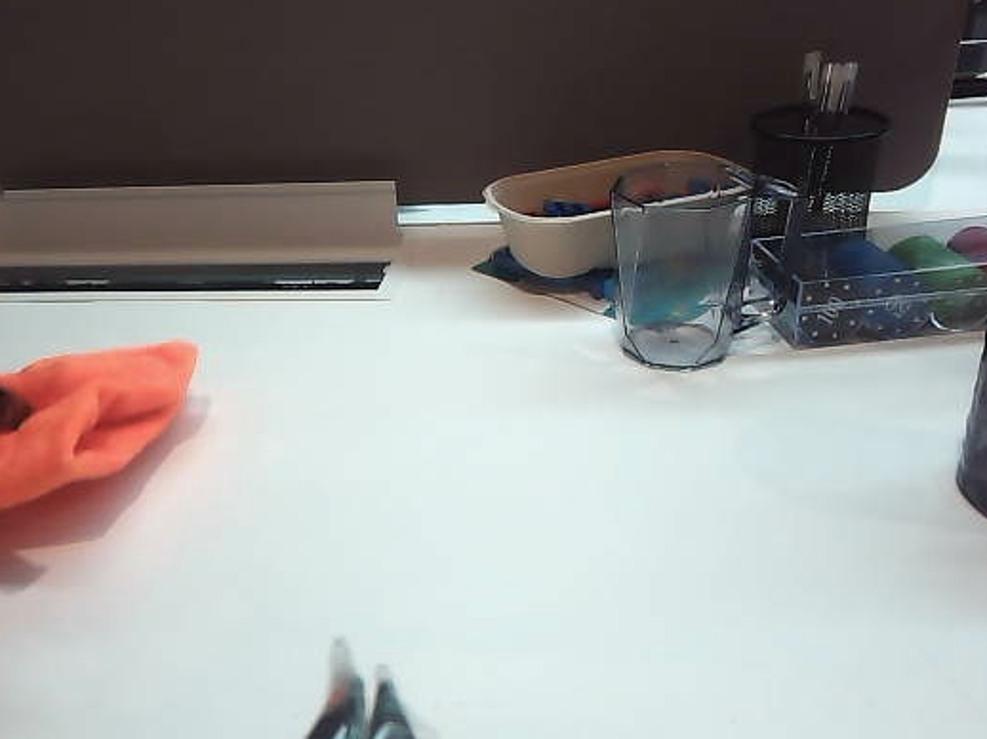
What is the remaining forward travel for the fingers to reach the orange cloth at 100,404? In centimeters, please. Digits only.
27.7
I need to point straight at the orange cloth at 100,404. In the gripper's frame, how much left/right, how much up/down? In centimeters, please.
left by 16.3 / down by 15.6
